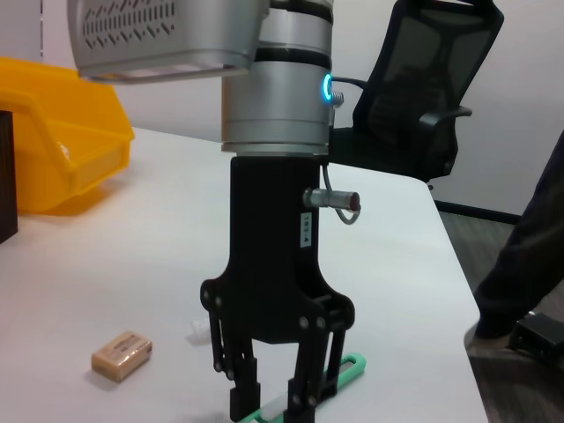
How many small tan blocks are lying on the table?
Just one.

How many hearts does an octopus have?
An octopus has three hearts.

Does the spot at column 122, row 355 sit beyond the 200 mm mark from the camera? Answer yes or no.
yes

The spot at column 122, row 355 to point column 255, row 200, how far? A rough figure will do.
146 mm

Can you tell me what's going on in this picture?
A robot gripper is reaching down over a white table towards a green-edged object, with a small tan block and a storage bin nearby and a seat in the background.

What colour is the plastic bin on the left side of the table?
The plastic bin is yellow.

